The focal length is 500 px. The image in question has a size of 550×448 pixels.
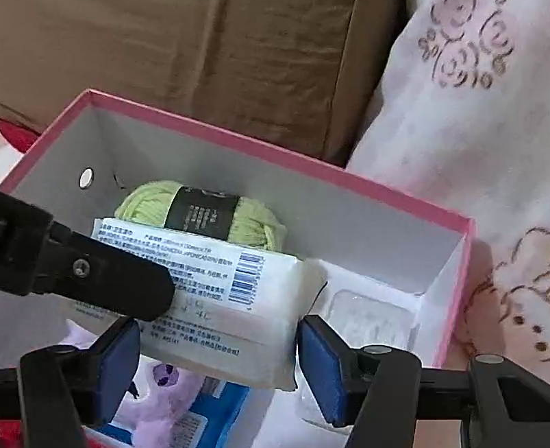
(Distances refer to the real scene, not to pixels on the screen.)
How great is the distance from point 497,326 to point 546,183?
0.335ft

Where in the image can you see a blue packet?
(209,423)

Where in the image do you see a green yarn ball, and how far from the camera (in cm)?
(148, 204), 33.0 cm

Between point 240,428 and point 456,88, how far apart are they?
0.25 meters

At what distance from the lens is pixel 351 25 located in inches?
12.35

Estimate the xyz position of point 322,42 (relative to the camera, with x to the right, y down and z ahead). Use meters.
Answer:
(0.033, -0.117, 0.318)

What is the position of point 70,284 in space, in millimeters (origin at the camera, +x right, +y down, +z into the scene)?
(-51, 15, 120)

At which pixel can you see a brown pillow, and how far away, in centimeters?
(183, 11), 33.2 centimeters

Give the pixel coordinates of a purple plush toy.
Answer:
[163,388]

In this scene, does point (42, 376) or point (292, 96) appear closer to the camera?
point (42, 376)

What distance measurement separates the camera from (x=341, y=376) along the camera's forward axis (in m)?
0.10

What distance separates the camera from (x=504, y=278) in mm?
302

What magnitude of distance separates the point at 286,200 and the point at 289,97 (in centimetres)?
7.0

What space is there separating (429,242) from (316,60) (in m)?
0.14

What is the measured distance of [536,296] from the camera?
0.29 m

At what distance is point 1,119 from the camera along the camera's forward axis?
1.513 feet

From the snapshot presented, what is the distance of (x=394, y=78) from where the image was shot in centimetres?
33.0

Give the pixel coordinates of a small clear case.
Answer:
[367,313]

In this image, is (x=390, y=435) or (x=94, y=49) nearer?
(x=390, y=435)

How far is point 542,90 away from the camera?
240 millimetres

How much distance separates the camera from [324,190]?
323 millimetres

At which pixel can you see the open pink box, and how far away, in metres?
[272,154], 0.317 metres

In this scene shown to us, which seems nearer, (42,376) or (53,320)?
(42,376)
